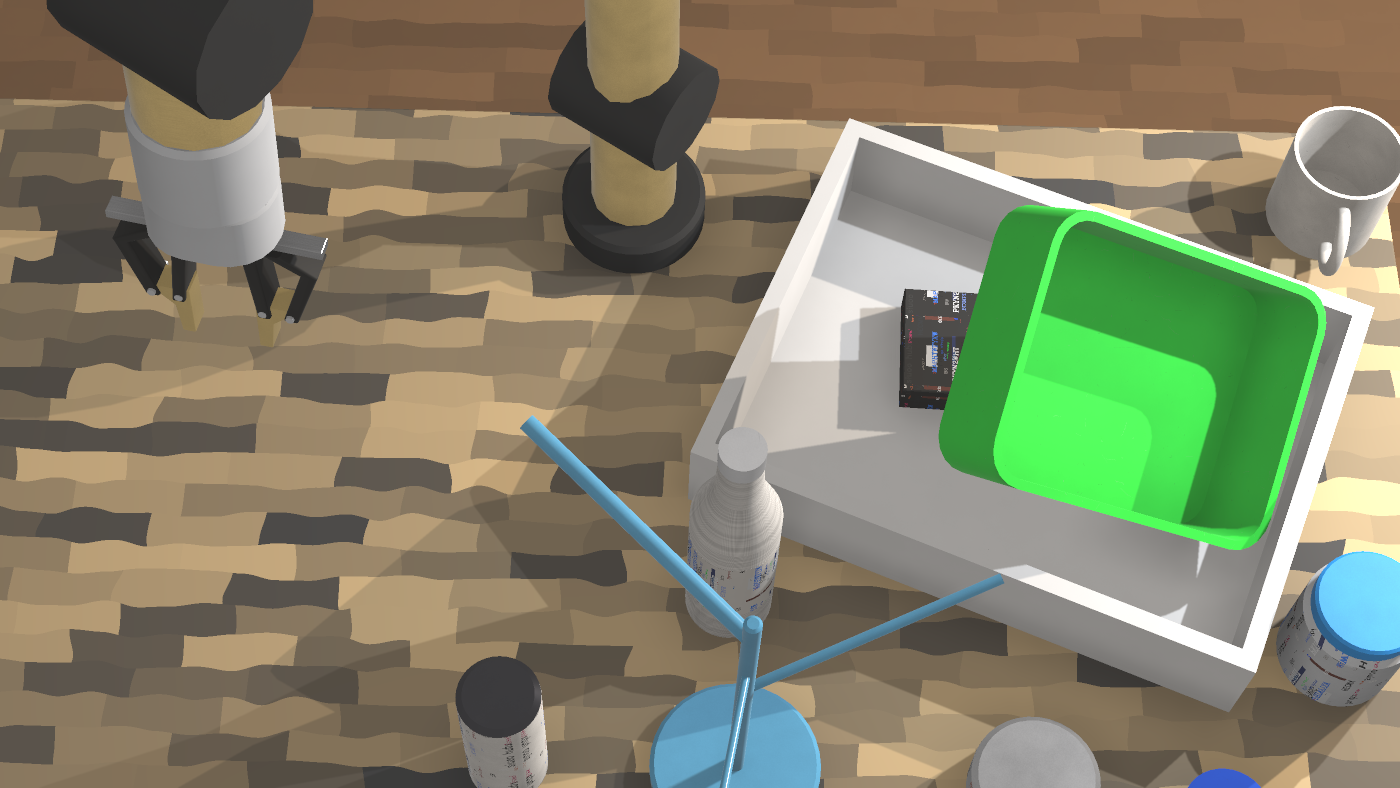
From this vantage point, how far off is the bin at x=1132, y=375 in cm? No need to be exact. Just the number.
=> 156
Along the viewing direction, how far away is the mug at x=1342, y=166 in cm? No need to be exact. Just the number.
=> 173
What depth does the camera see point x=1337, y=778 at in cm? No need to be exact. Just the number.
=> 152
Point x=1348, y=77 further away than the can at x=502, y=724? Reply YES or NO.
=> YES
Tell me the distance from the viewpoint to point x=510, y=131. (in cm) No need to be exact. Just the number.
=> 174
depth from camera for the bottle at x=735, y=531
(in cm) No need to be exact. Just the number.
=> 141
Depth to point x=925, y=418, please. (in cm) No need to be exact. Just the number.
=> 163
